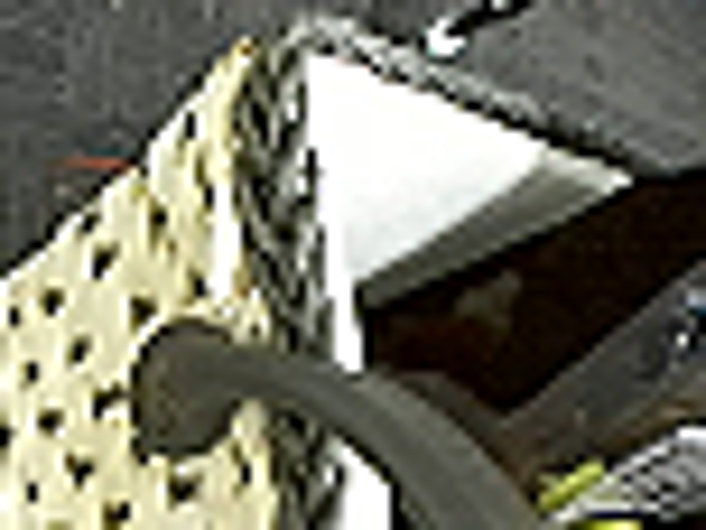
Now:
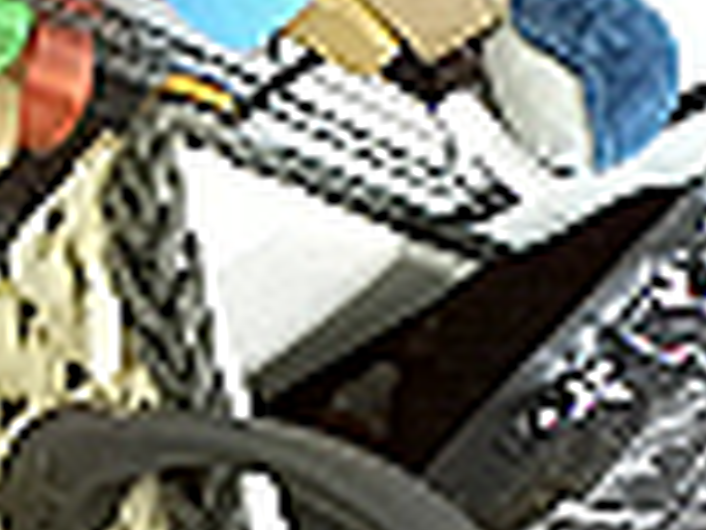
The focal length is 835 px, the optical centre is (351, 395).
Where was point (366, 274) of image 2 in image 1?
[502, 181]
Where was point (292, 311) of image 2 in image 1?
[425, 211]
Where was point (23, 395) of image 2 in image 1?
[152, 299]
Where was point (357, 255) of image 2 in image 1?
[494, 162]
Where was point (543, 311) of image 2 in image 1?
[690, 238]
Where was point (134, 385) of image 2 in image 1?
[247, 309]
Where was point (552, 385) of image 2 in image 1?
[691, 314]
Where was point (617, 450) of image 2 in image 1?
out of view
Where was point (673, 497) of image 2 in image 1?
out of view
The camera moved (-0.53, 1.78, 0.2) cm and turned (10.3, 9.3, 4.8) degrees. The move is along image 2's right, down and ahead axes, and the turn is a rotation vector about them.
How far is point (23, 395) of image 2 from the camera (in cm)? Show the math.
Match in image 1: (152, 299)
Lens distortion: small
With the camera's turn undone = (152, 299) rotated by (-10.3, -9.3, -4.8) degrees = (1, 472)
Shift in y = 472 - 395 = 77 px
Pixels from centre = 472 - 395 = 77 px
Depth = (focal length · move down - pixels from centre · move ahead) / shift = (835 · 1.78 - 77 · 0.2) / 77 = (1486.3 - 15.4) / 77 = 1470.9 / 77 = 19.1 cm
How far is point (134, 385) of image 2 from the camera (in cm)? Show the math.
Match in image 1: (247, 309)
Lens distortion: small
With the camera's turn undone = (247, 309) rotated by (-10.3, -9.3, -4.8) degrees = (105, 474)
Shift in y = 474 - 385 = 89 px
Pixels from centre = 474 - 395 = 79 px
Depth = (focal length · move down - pixels from centre · move ahead) / shift = (835 · 1.78 - 79 · 0.2) / 89 = (1486.3 - 15.8) / 89 = 1470.5 / 89 = 16.5 cm
